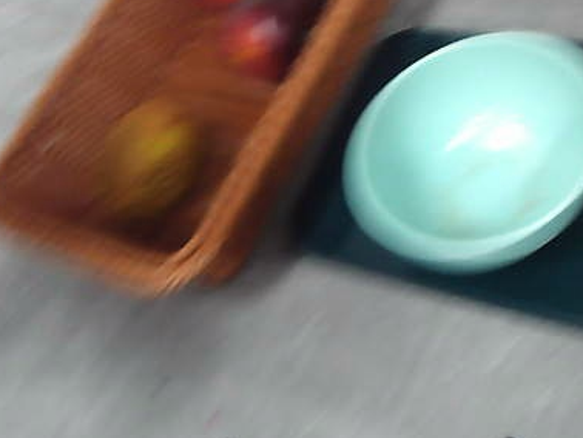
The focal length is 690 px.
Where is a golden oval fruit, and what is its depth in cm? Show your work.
Pixel: (153, 159)
Edges: (104, 206), (191, 119)
Span in pixels = √((191 − 104)² + (206 − 119)²) = 123 px
Physical span ≈ 8.1 cm
Depth = focal length × physical span / span in pixels = 690 × 8.1 / 123 = 45.4 cm
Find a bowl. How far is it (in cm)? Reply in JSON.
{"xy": [481, 144], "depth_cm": 38.1}
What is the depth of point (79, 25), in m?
0.589
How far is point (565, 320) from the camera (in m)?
0.333
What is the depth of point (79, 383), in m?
0.428
